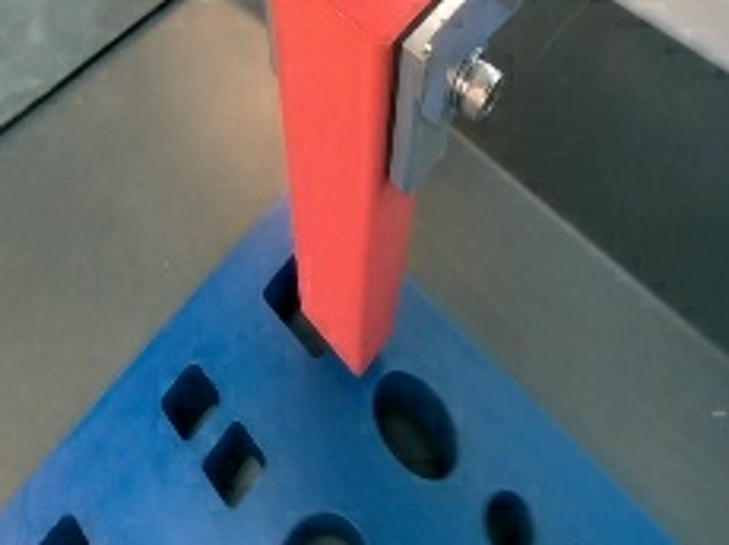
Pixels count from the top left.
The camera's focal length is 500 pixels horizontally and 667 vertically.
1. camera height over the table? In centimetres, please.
Approximately 28.4 centimeters.
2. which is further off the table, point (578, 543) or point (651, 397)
Point (578, 543).
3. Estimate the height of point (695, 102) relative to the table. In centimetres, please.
Approximately 9.4 centimeters.
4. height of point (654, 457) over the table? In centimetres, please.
Approximately 0.0 centimeters.
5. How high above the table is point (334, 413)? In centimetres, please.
Approximately 4.9 centimeters.
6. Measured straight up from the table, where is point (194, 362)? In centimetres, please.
Approximately 4.9 centimeters.
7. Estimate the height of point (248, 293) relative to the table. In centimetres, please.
Approximately 4.8 centimeters.
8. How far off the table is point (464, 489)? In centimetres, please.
Approximately 4.9 centimeters.
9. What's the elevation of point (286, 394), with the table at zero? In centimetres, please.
Approximately 4.9 centimeters.
